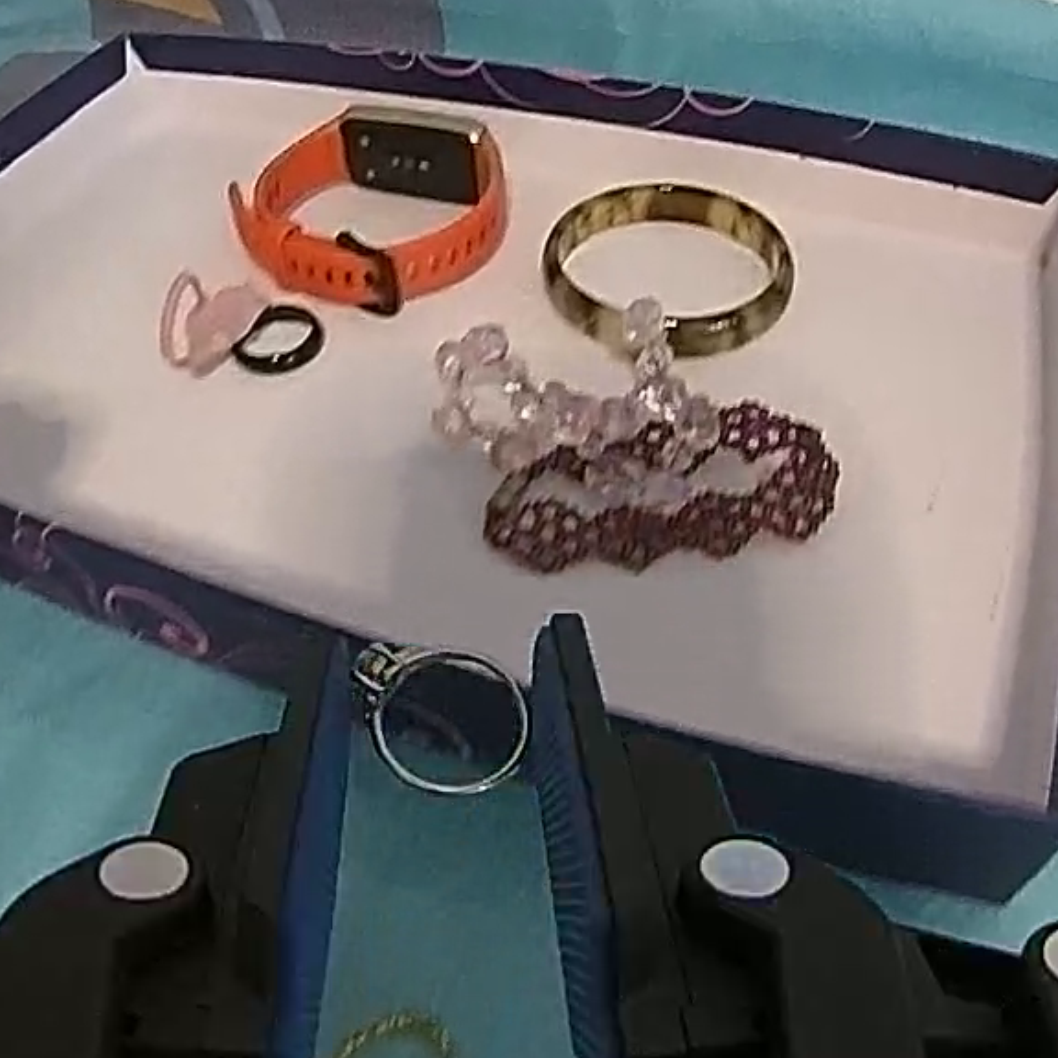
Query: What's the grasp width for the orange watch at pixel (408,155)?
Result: 6.9 centimetres
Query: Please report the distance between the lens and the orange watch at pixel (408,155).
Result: 30.3 centimetres
